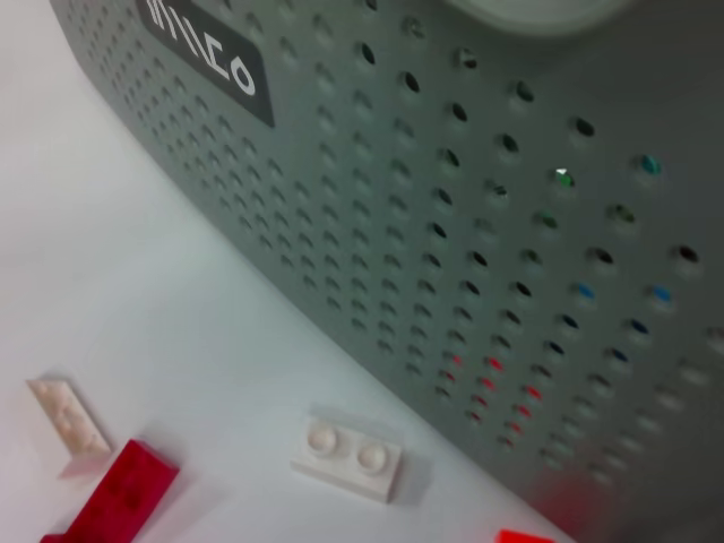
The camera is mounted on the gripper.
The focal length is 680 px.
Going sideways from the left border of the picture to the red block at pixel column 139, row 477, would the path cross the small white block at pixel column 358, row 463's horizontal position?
no

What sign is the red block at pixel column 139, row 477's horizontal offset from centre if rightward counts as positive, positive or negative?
negative

